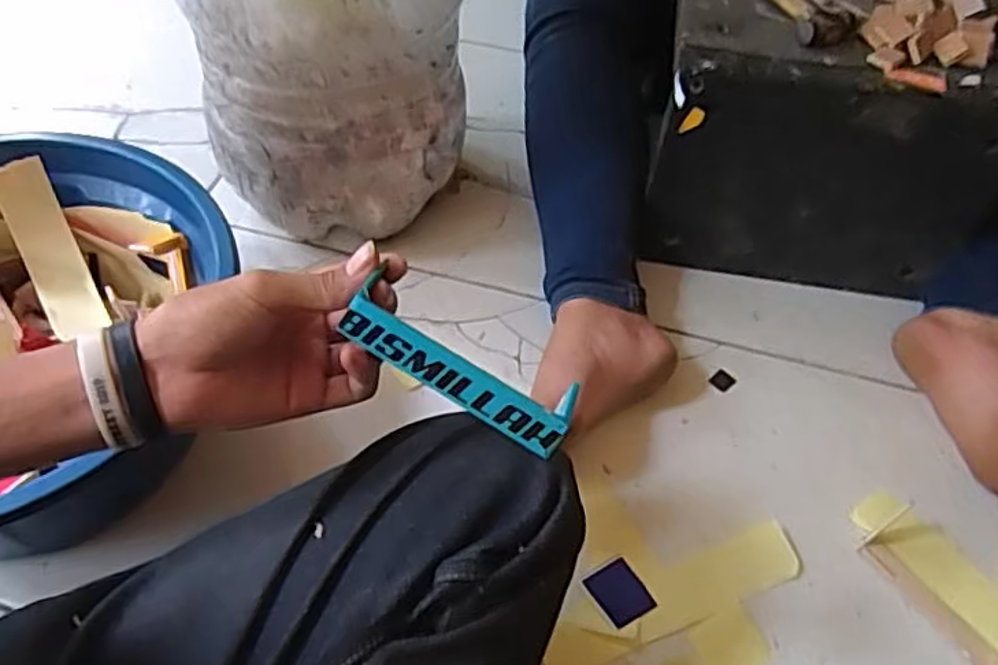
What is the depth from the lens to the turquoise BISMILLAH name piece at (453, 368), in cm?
35.8
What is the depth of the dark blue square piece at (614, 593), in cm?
57.2
